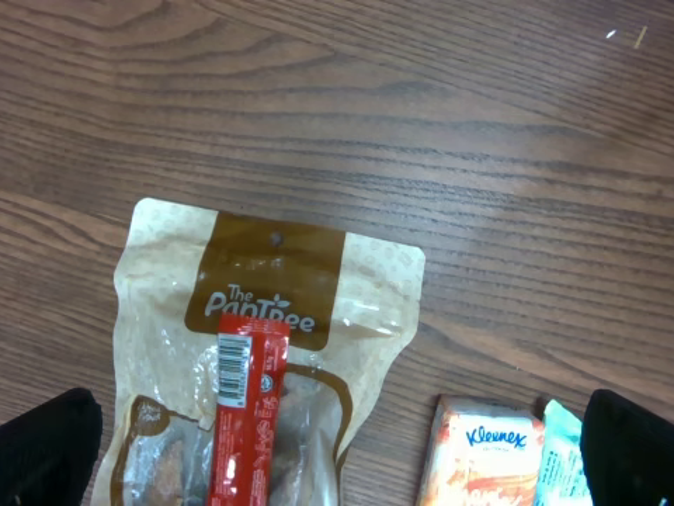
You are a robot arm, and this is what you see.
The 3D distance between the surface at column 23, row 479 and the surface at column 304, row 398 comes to 15.7 cm.
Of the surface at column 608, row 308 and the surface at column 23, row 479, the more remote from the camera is the surface at column 608, row 308.
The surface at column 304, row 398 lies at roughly 21.9 cm from the camera.
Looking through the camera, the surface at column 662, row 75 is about 24.9 cm away.
